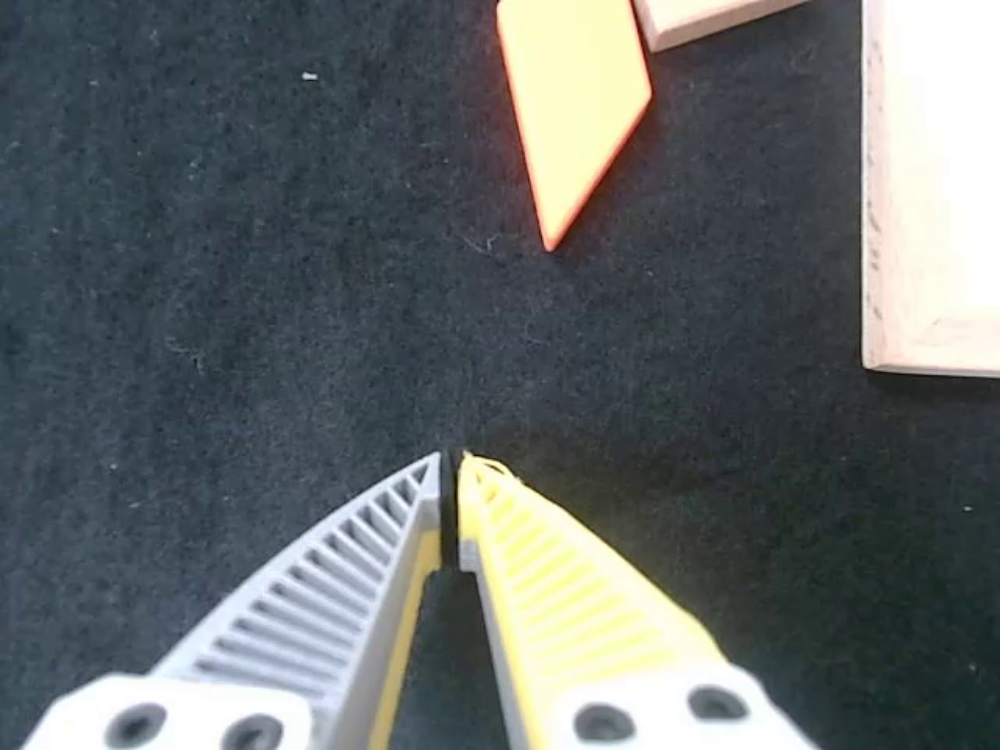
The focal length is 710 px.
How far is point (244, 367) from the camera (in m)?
0.14
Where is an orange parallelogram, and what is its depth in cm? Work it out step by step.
Pixel: (575, 102)
Edge pixels: (519, 126), (651, 99)
Size in pixels = sqrt((651 - 519)**2 + (126 - 99)**2) = 135 px
Physical size ~ 2.4 cm
Distance = focal length * physical size / size in pixels = 710 * 2.4 / 135 = 12.6 cm
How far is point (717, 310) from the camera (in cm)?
13.3
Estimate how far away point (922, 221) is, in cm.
13.0
